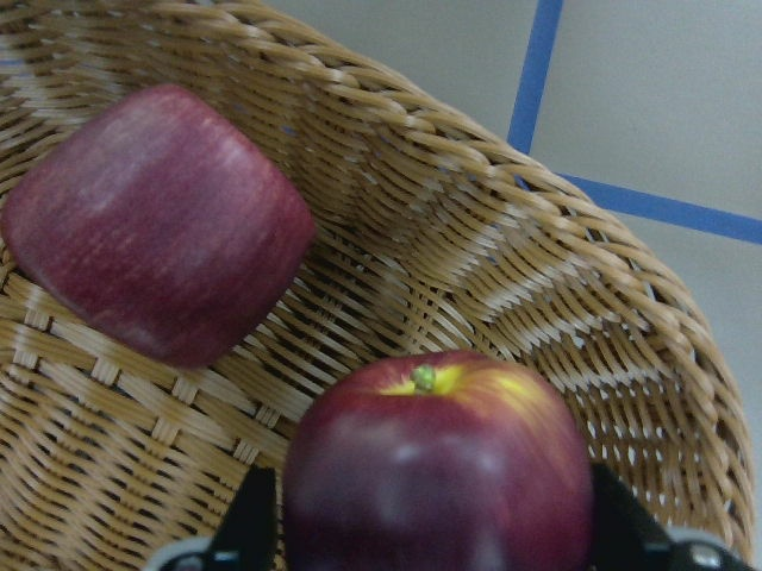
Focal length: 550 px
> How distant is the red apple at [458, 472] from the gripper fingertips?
Something like 42 mm.
